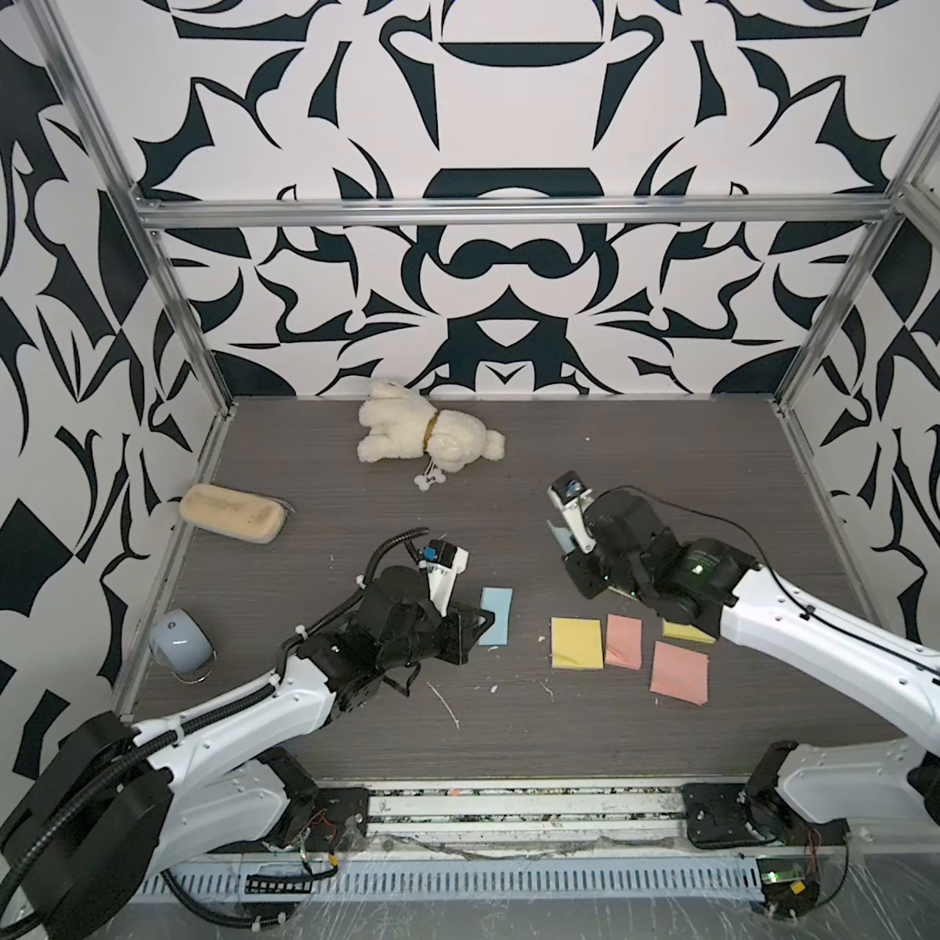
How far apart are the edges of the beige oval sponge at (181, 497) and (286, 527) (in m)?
0.192
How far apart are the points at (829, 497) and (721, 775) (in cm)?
59.7
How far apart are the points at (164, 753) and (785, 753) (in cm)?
62.8
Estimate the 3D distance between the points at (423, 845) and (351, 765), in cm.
13.7
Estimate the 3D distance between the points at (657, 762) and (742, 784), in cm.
10.5
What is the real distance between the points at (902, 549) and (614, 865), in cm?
65.7
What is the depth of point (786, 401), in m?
1.246
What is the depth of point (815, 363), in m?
1.165
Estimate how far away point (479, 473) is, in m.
1.095
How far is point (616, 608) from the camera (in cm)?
94.5
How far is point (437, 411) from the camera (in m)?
1.086
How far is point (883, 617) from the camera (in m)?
0.982
